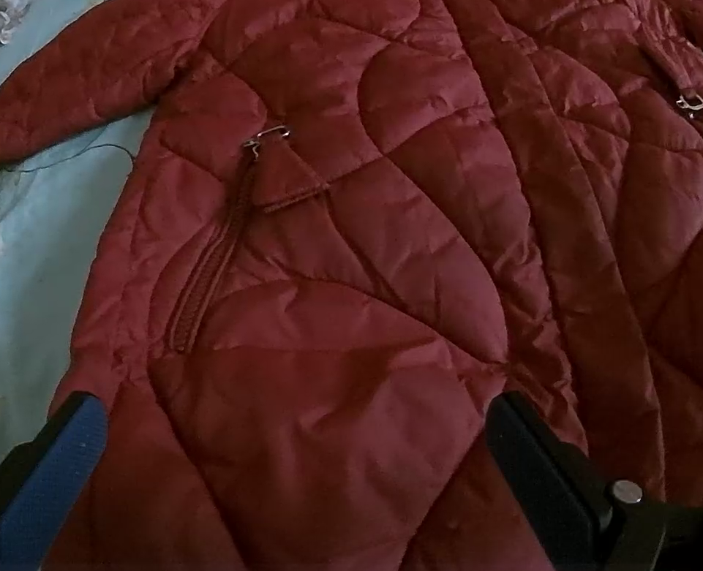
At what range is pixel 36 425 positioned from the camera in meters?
0.220

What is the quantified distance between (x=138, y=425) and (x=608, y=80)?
33.3 centimetres

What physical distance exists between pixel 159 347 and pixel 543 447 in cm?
15.5

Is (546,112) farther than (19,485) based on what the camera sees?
Yes

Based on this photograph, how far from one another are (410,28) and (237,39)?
0.122 m

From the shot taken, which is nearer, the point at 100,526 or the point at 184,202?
the point at 100,526

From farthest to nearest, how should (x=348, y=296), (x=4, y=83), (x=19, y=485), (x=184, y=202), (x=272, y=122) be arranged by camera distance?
(x=4, y=83) > (x=272, y=122) > (x=184, y=202) > (x=348, y=296) > (x=19, y=485)

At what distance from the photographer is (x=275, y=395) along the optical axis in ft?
0.547

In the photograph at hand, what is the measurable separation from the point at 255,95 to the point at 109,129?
16.6 cm

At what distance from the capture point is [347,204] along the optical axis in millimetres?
212

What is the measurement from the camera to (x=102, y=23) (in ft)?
1.024

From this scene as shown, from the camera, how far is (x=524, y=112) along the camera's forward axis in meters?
0.242

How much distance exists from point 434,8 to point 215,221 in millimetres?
228

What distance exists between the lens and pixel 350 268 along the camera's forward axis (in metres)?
0.197

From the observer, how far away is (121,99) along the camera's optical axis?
298 millimetres

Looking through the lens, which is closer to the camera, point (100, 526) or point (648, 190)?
point (100, 526)

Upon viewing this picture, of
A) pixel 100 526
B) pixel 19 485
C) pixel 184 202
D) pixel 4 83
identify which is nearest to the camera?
pixel 19 485

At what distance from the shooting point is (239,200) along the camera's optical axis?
0.739ft

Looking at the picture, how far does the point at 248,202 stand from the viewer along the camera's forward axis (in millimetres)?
223

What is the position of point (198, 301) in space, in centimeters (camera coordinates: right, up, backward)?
(-6.7, -0.7, -19.1)

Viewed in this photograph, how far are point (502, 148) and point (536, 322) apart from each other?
99 mm

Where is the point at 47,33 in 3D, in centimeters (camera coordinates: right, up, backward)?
(-36.5, 31.1, -39.8)

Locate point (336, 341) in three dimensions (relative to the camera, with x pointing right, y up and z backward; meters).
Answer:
(-0.006, -0.022, -0.179)
